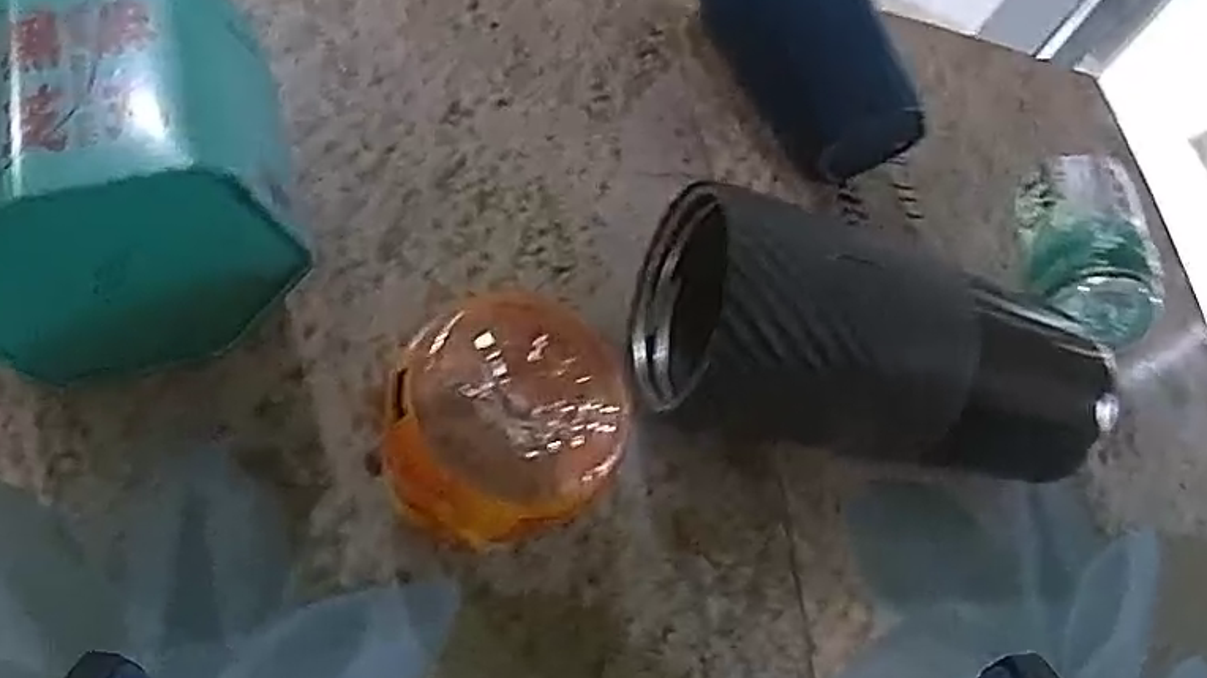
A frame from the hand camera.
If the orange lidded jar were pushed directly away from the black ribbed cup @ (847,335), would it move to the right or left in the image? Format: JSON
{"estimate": "left"}

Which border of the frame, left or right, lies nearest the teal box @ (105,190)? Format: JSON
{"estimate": "left"}

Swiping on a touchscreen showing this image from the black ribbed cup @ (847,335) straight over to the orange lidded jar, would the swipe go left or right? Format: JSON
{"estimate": "left"}

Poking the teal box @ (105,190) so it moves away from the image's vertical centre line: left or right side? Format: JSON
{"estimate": "right"}

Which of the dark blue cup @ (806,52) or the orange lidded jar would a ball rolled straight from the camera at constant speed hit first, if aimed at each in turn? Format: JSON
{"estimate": "the orange lidded jar"}

